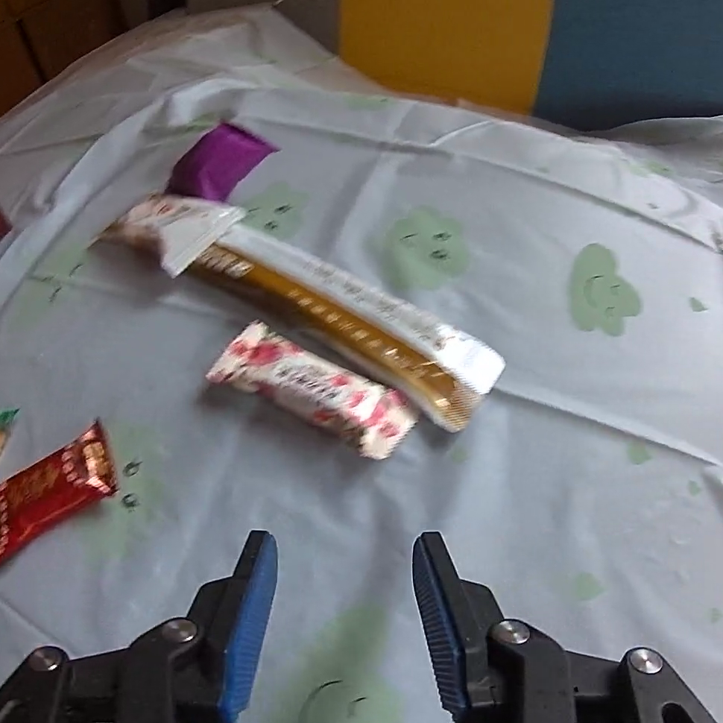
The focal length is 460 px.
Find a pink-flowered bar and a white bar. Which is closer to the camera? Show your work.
Pink-flowered bar: at (313, 388), depth: about 17.7 cm
White bar: at (171, 228), depth: about 21.1 cm
Compare the depths: 17.7 < 21.1
Closer: pink-flowered bar
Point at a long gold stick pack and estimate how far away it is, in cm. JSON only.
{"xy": [346, 310], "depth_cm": 19.8}
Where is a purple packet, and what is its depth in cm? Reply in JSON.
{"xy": [220, 161], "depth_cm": 22.8}
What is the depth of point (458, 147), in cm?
26.4
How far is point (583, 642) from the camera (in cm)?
14.2
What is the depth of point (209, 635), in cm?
7.3
